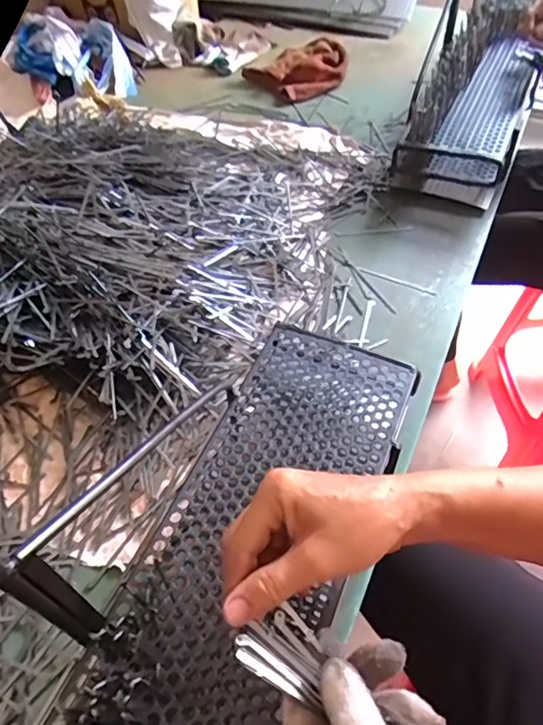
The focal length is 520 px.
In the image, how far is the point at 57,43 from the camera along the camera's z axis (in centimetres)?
102.7

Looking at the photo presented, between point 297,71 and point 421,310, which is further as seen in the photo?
point 297,71

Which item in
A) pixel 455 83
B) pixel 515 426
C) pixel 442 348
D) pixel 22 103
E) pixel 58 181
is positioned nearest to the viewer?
pixel 442 348

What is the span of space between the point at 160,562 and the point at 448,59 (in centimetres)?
85.3

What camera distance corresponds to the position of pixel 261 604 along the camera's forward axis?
0.29 meters

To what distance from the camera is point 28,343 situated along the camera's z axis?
550 mm

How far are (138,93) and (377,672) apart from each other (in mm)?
1139

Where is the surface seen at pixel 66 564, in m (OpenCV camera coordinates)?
(-0.185, 0.182, 0.468)

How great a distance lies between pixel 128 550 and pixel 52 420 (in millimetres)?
177

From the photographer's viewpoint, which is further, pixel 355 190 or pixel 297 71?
pixel 297 71

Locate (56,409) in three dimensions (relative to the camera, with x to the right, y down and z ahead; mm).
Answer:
(-236, 52, 571)

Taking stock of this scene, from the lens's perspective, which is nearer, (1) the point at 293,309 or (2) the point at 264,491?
(2) the point at 264,491

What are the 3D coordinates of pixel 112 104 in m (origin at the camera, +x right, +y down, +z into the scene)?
(-0.291, -0.472, 0.959)

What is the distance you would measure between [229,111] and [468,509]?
3.005 feet

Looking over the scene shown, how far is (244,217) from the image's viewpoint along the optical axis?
2.473 ft

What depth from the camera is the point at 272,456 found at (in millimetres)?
431

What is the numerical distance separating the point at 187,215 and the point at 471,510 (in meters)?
0.57

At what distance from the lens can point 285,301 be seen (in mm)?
667

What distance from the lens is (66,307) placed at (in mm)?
576

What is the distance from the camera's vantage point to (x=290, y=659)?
0.29m

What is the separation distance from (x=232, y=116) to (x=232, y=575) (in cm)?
90.3

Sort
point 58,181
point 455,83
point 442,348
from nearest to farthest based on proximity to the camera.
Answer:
point 442,348 < point 58,181 < point 455,83

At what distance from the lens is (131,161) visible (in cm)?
77.9
